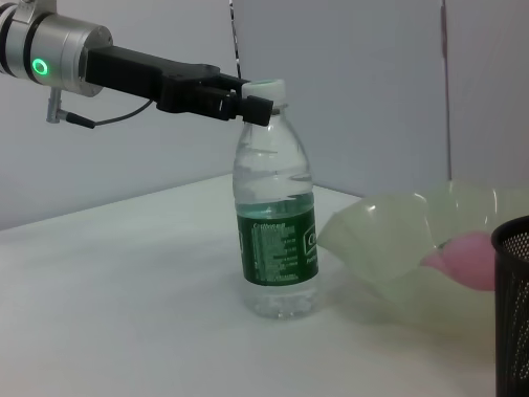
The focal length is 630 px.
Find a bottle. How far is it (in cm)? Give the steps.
Position in the image: (273, 195)
Edge pixels: (264, 82), (284, 318)
Size in pixels = sqrt((284 - 264)^2 + (318 - 82)^2) = 237 px
Physical size ≈ 17.8 cm
Distance = focal length * physical size / size in pixels = 630 * 17.8 / 237 = 47.3 cm
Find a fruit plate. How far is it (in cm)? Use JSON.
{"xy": [383, 236], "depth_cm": 54.5}
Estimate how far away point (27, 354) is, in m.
0.49
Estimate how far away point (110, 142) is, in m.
0.90
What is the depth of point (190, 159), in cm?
95.3
